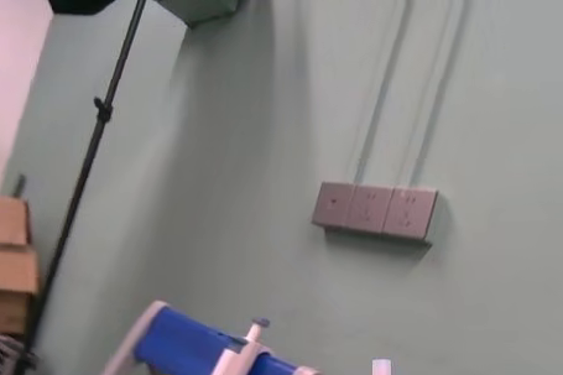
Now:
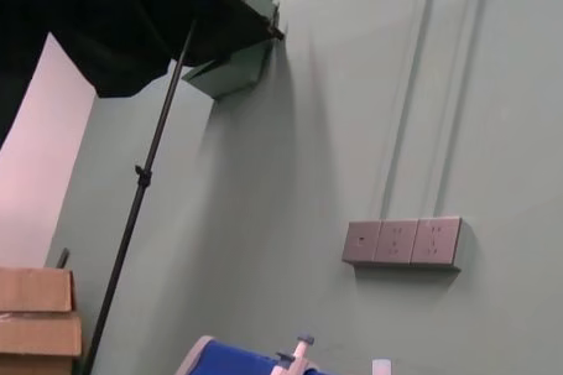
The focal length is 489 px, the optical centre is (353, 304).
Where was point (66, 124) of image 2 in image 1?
[22, 34]
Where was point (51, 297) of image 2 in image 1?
[4, 229]
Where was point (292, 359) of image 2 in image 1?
[244, 343]
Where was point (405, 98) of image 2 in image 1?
[391, 51]
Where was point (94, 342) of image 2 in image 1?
[47, 286]
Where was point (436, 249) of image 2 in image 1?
[409, 221]
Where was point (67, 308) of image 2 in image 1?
[22, 242]
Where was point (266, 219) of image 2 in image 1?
[236, 168]
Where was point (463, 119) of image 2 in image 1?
[450, 83]
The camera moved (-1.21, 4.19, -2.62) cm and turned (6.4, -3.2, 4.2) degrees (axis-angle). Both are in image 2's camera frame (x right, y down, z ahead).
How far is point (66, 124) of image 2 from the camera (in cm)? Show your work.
Same point in image 1: (22, 34)
Lens distortion: small
Corrected for the turn = (22, 34) rotated by (-6.4, 3.2, -4.2) degrees = (60, 131)
Disparity in y = 131 - 124 = 7 px, too small to triangulate
Estimated depth ≈ 244.2 cm
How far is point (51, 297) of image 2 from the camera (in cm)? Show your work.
Same point in image 1: (4, 229)
Lens distortion: small
Corrected for the turn = (4, 229) rotated by (-6.4, 3.2, -4.2) degrees = (44, 309)
Disparity in y = 309 - 297 = 12 px
Pixels from centre = 309 - 304 = 5 px
Depth = (focal length × move down - pixels from centre × move ahead) / disparity = (489 × 4.19 - 5 × (-2.62)) / 12 = (2048.91 - (-13.1)) / 12 = 2062.01 / 12 = 171.8 cm
